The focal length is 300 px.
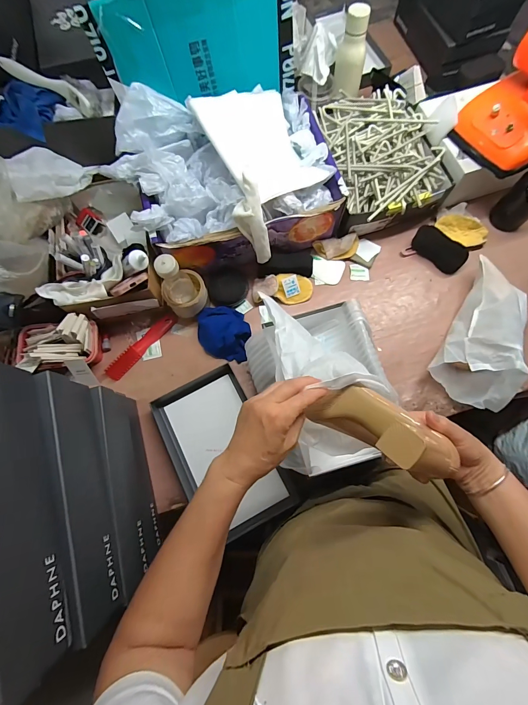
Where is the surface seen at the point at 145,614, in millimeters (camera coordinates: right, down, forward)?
(-113, 249, 290)

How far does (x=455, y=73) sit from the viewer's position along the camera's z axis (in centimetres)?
83.0

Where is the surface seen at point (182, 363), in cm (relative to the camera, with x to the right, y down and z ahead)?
(-18.2, 2.5, 68.3)

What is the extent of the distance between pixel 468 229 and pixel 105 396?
85.9cm

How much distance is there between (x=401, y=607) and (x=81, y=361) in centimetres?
66.5

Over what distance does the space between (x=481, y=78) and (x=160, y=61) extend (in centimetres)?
83.0

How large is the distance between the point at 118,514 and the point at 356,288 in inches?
24.70

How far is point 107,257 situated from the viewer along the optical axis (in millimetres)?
658

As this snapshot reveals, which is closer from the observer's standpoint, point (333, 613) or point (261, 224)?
point (333, 613)

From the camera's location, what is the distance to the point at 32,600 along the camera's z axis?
0.888 ft

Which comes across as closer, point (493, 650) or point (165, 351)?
point (493, 650)

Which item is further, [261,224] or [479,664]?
[261,224]

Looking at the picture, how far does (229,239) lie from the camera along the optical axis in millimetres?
604

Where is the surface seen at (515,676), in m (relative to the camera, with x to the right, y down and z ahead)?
(0.150, 0.192, 0.181)

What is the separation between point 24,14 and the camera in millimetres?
744

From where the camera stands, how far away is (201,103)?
0.572 m

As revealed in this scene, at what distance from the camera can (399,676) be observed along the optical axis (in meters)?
0.189

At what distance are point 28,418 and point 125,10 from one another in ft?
2.138

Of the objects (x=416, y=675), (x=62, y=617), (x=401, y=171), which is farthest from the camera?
(x=401, y=171)

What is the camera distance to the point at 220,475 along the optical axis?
329 millimetres

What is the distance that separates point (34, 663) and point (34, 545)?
0.290ft

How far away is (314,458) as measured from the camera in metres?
0.551

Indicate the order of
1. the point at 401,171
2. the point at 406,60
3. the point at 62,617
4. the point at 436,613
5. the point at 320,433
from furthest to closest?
the point at 406,60 > the point at 401,171 > the point at 320,433 > the point at 62,617 > the point at 436,613
